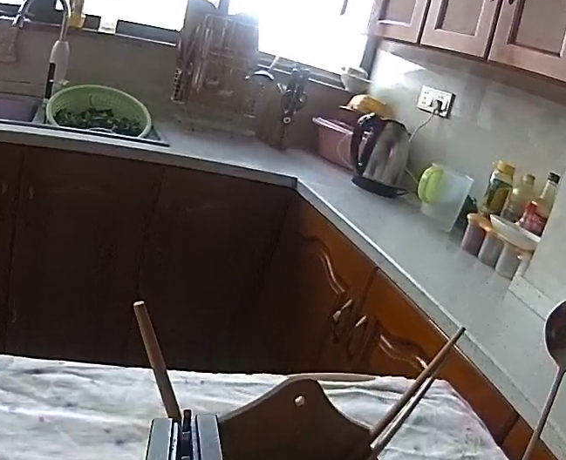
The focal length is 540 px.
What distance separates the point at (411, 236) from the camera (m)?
1.266 m
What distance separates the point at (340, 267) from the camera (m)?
1.222 m
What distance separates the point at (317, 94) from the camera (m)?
1.945 m
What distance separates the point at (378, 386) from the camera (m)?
0.681 m
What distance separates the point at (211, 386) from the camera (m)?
0.570 m
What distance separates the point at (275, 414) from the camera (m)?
0.313 m
